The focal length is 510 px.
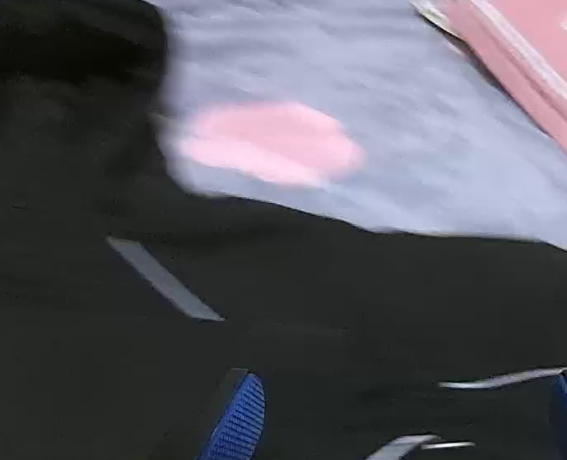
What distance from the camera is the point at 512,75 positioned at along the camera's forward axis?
0.599m

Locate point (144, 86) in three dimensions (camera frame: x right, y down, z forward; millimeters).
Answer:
(-119, -116, 398)

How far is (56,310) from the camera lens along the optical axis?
0.918ft

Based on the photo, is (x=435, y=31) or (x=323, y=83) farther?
(x=435, y=31)

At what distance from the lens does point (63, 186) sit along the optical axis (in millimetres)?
339

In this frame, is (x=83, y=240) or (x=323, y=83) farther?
(x=323, y=83)

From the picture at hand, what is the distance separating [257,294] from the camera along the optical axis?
0.304 metres

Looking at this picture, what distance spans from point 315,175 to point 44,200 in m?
0.221

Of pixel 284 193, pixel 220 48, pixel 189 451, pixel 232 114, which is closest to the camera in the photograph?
pixel 189 451

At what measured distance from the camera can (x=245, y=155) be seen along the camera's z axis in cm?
43.3

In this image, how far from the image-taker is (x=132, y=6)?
0.374 m

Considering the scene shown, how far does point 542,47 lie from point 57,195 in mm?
594

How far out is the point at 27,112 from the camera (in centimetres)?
38.2

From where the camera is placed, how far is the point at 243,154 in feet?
1.425

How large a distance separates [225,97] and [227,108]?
26 millimetres

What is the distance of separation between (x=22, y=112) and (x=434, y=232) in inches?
13.75

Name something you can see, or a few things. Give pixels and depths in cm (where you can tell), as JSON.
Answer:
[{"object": "grey cover", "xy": [341, 67], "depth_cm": 58.8}, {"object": "black hooded jacket", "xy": [341, 322]}]

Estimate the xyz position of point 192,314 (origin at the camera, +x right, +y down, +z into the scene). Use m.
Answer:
(-0.054, 0.048, 0.288)
